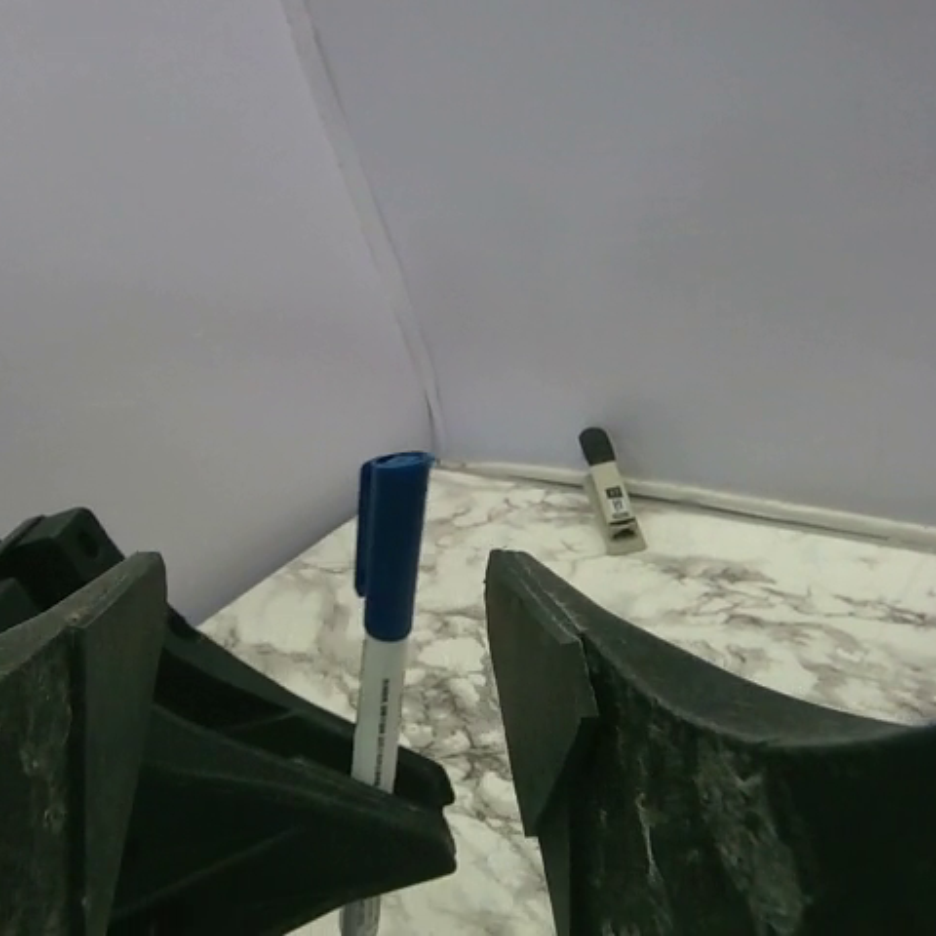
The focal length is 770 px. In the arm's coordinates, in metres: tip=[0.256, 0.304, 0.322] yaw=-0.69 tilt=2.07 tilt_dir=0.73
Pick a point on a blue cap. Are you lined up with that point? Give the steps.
Blue cap: at (392, 478)
Going straight down, the gripper lands at: (413, 827)
Offset right in the image ~ 0.016 m (as if seen from straight overhead; perspective puts the point's pixel left of the landing spot)
Offset up in the image ~ 0.008 m
Image right, in the arm's axes = (cos(yaw), sin(yaw)) = (cos(-0.69), sin(-0.69)) = (0.771, -0.637)
Image up, in the arm's axes = (-sin(yaw), cos(yaw)) = (0.637, 0.771)
Move = offset right * image right + offset up * image up = 0.016 * (0.771, -0.637) + 0.008 * (0.637, 0.771) = (0.017, -0.004) m
New position = tip + move = (0.256, 0.304) + (0.017, -0.004) = (0.273, 0.300) m
Length of the move = sqrt(0.017**2 + (-0.004)**2) = 0.017 m
Lined up (within 0.02 m)? 0.017 < 0.02, so yes
